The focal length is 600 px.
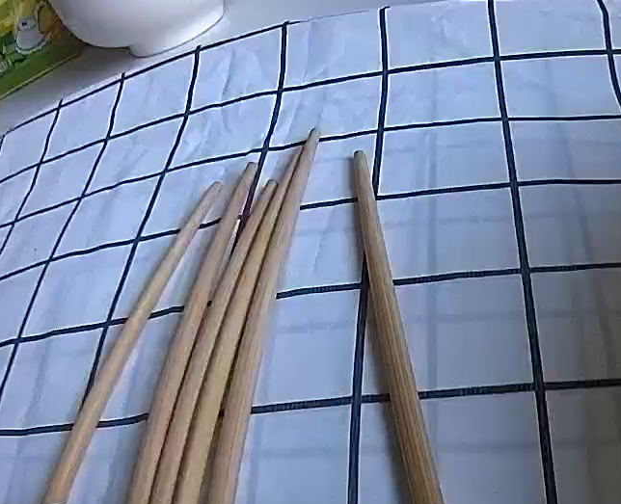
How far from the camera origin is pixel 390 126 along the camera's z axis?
22.9 centimetres

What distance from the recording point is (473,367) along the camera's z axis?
0.146 meters

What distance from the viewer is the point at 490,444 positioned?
130 mm

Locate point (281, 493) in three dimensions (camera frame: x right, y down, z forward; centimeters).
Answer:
(-0.9, 5.8, 13.9)

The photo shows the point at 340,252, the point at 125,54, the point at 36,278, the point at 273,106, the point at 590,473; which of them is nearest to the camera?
the point at 590,473

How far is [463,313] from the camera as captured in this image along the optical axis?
0.520ft

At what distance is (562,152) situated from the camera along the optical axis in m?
0.195

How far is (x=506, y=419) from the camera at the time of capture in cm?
13.3

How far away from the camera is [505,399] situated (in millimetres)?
137

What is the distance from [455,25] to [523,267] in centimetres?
13.0

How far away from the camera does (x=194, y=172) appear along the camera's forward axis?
24.7 cm

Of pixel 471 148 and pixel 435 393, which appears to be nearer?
pixel 435 393

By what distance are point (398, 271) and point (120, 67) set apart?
300 millimetres

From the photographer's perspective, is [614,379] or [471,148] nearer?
[614,379]

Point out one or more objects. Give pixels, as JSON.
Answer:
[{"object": "yellow seasoning pouch", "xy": [0, 1]}]

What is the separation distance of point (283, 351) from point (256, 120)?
125mm

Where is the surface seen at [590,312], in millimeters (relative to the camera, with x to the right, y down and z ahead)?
(75, 15, 147)

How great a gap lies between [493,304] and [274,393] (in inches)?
2.56
